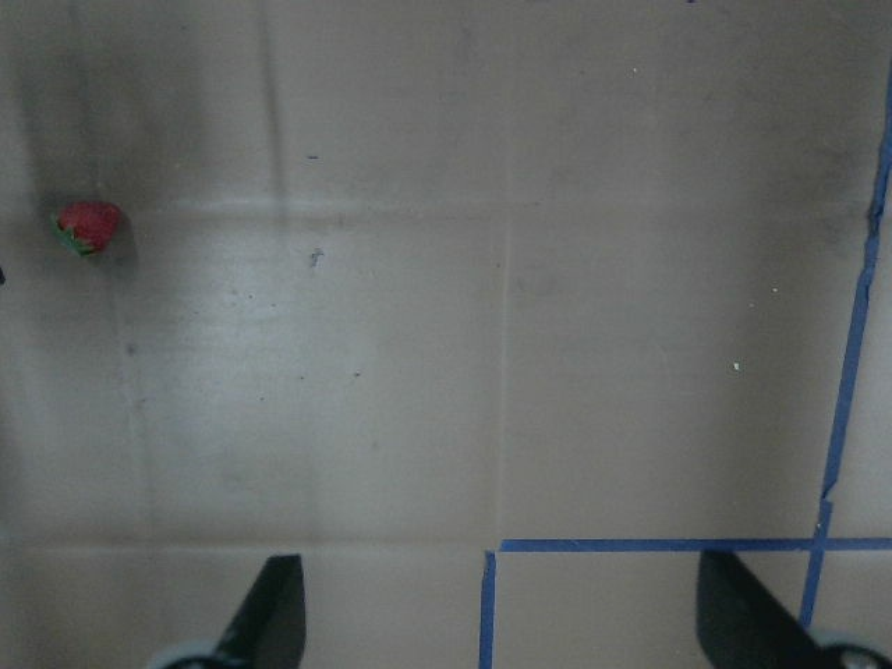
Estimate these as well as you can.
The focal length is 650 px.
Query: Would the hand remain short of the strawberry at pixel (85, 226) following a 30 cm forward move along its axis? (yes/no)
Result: no
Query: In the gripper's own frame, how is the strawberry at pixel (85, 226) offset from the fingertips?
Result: 22.8 cm left, 9.9 cm up, 22.8 cm forward
